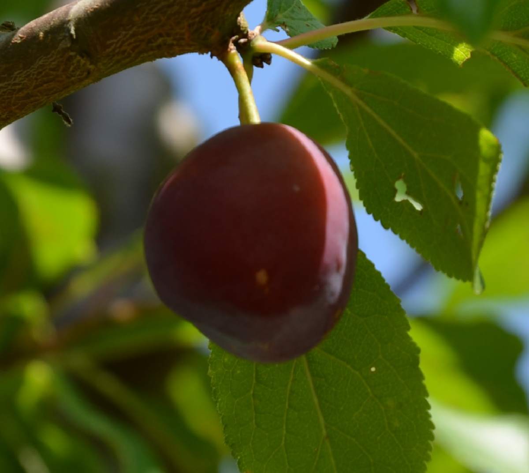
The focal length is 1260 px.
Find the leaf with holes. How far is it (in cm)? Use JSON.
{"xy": [417, 165], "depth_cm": 24.2}
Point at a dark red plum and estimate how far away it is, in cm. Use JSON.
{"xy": [254, 242], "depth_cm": 20.6}
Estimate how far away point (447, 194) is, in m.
0.238
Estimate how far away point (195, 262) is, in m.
0.208
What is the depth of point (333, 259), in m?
0.211
